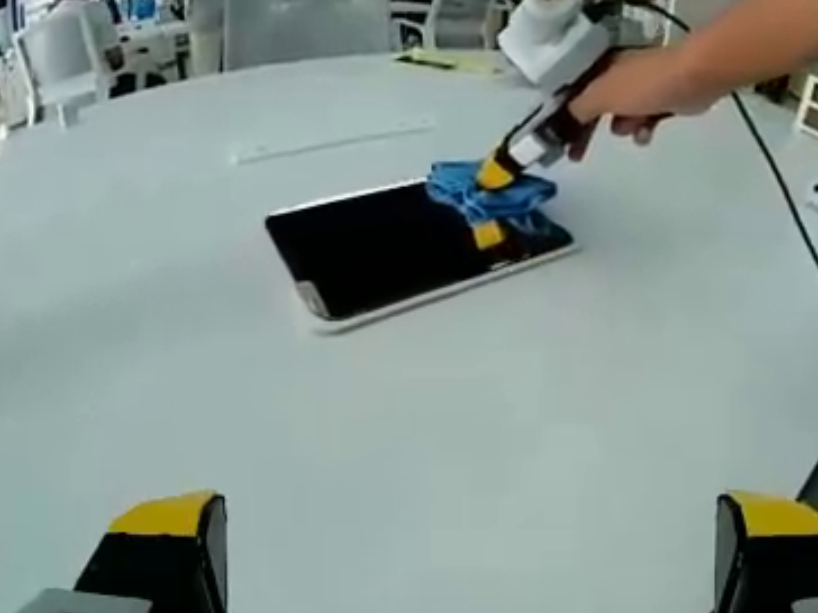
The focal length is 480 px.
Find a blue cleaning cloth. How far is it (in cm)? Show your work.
Pixel: (455, 189)
Edges: (428, 184), (541, 206)
Apparent size = √((541 − 428)² + (206 − 184)²) = 115 px
Real size ≈ 11.2 cm
Depth = focal length × real size / apparent size = 480 × 11.2 / 115 = 46.7 cm
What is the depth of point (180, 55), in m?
2.312
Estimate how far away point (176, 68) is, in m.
2.330
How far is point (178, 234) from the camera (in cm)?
38.6
